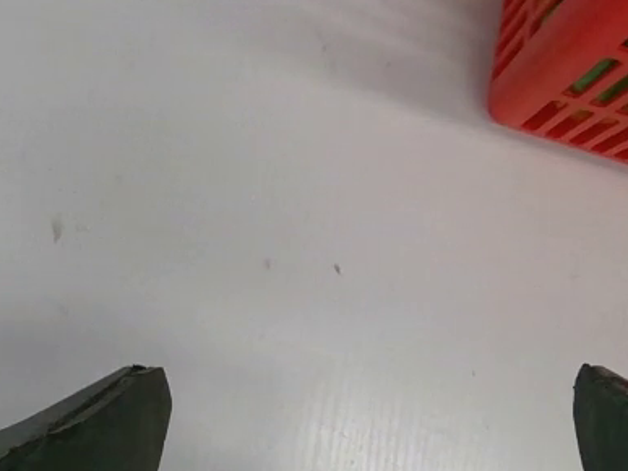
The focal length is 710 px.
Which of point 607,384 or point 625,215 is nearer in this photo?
point 607,384

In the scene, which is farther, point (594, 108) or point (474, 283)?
point (474, 283)

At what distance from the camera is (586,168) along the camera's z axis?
0.404 meters

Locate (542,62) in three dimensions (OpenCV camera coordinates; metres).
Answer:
(0.100, -0.075, 0.306)

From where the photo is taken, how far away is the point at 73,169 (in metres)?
0.352

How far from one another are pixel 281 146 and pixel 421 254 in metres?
0.092

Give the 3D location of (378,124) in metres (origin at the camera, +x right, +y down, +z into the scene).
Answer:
(0.035, -0.060, 0.387)

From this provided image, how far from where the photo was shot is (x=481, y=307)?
0.373 metres

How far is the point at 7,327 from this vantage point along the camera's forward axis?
0.329 m

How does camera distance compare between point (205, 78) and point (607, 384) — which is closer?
point (607, 384)

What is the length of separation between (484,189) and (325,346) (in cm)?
12.7

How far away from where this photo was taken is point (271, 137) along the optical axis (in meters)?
0.374

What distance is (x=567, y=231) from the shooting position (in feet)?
1.288

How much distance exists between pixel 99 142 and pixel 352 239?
0.134 metres

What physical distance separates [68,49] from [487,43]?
225 millimetres

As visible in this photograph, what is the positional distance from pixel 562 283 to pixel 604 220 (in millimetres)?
49

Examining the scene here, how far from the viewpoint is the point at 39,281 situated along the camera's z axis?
33.6cm

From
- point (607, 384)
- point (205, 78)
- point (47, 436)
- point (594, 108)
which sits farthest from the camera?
point (205, 78)

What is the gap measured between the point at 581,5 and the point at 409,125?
5.33 inches

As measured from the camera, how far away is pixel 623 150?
372 mm

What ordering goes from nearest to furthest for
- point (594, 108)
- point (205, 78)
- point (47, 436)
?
point (47, 436) < point (594, 108) < point (205, 78)

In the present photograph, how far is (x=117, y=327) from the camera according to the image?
337 mm

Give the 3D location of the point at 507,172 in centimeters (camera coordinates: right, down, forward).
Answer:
(10.9, -3.5, 39.4)
